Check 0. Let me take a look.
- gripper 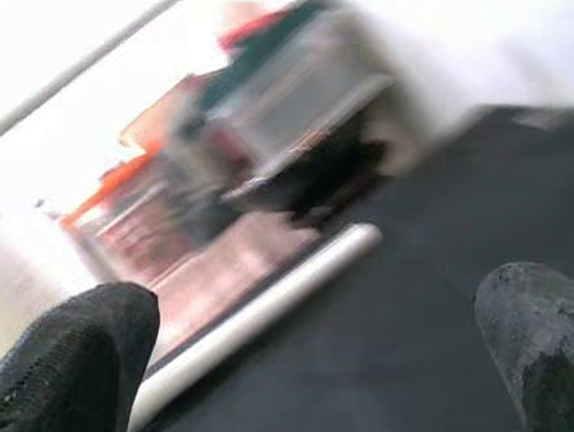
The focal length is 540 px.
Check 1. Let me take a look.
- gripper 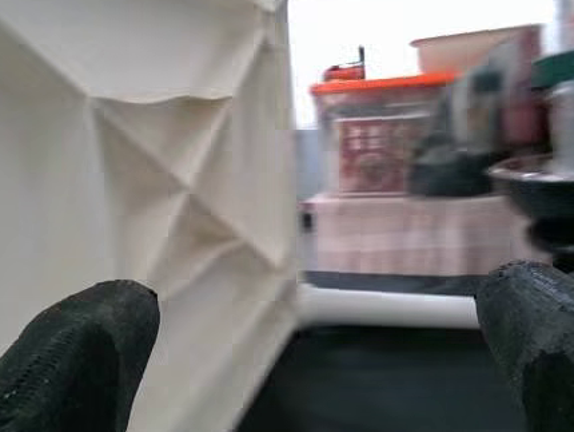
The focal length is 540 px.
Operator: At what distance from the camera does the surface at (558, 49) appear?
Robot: Roughly 1164 millimetres.
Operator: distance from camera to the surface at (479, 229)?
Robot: Roughly 1171 millimetres.
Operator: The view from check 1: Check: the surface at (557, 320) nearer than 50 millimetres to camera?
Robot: Nope.
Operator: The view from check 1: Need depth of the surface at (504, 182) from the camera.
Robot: Roughly 963 millimetres.
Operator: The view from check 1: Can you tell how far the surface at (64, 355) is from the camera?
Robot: Roughly 68 millimetres.
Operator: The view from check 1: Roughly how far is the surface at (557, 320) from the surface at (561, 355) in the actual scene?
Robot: Roughly 6 millimetres.
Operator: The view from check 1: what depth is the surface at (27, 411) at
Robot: Roughly 61 millimetres.
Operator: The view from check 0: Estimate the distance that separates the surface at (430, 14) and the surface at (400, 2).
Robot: Roughly 75 millimetres.
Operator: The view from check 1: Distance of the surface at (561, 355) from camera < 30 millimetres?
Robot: Nope.
